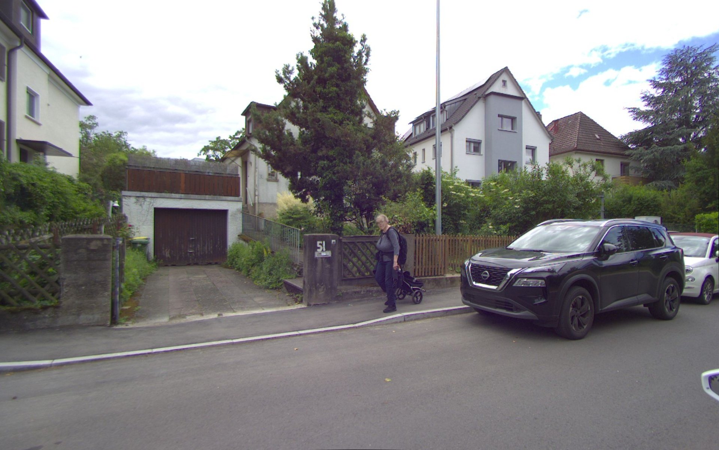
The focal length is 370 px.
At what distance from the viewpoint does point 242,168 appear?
19176 millimetres

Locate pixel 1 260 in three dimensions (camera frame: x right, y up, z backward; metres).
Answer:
(-4.67, -0.41, -4.77)

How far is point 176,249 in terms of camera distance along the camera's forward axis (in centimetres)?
1327

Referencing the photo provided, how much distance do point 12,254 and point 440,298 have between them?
675 cm

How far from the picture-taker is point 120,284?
5.90 metres

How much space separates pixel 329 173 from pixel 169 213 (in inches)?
287

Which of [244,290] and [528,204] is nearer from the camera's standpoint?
[244,290]

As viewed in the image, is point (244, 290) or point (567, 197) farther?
point (567, 197)

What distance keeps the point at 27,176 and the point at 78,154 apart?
15.8 m

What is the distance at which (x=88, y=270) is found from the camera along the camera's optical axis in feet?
16.8

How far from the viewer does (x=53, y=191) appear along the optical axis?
37.2 ft

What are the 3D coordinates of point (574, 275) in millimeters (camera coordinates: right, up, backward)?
(3026, -658, -5262)

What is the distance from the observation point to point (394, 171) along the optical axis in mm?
10873

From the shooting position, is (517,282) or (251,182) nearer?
(517,282)

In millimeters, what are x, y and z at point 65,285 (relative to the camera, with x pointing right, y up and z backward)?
(-4031, -746, -5002)

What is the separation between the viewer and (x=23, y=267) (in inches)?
209

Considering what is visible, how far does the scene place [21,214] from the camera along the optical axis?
9.90 m

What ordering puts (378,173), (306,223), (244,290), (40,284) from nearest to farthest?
(40,284), (244,290), (378,173), (306,223)

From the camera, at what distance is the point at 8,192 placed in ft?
34.7

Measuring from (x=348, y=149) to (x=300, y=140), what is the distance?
131 cm

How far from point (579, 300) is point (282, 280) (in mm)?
5601

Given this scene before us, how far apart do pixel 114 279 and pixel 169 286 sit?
2.24 meters

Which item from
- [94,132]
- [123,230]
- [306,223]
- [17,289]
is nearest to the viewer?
[17,289]
